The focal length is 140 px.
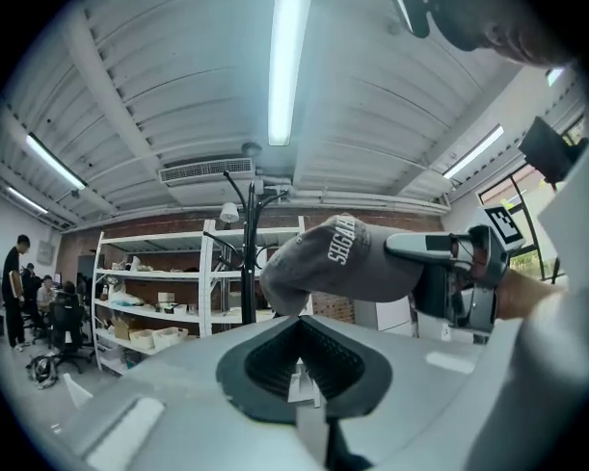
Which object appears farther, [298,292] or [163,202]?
[163,202]

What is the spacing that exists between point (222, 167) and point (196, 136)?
1.482ft

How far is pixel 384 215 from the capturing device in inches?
93.73

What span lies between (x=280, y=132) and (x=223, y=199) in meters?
1.257

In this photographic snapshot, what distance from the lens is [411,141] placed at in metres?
1.355

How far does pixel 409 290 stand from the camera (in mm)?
150

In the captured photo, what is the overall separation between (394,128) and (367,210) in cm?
136.4

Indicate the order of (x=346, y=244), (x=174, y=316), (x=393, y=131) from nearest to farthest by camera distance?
(x=346, y=244)
(x=174, y=316)
(x=393, y=131)

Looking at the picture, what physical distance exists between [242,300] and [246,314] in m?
0.048

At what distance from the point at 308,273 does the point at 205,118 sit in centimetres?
171.1

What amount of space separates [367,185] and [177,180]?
9.173ft

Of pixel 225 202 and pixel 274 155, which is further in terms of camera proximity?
pixel 225 202

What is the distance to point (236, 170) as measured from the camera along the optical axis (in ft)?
4.898

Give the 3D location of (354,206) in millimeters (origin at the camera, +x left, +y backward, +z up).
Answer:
(-909, -2109, 444)

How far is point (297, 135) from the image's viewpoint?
4.396 ft

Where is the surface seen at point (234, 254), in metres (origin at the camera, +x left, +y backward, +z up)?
(0.775, -1.789, -0.248)

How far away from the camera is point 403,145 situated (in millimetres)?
1441

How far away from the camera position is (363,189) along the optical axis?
234.6 cm

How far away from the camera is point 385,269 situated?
0.515ft

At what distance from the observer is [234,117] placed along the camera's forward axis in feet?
3.676

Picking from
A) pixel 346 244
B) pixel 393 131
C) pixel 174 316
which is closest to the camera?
pixel 346 244

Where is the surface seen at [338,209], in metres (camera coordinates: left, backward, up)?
(-0.713, -2.272, 0.421)

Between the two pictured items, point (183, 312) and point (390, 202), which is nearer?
point (183, 312)
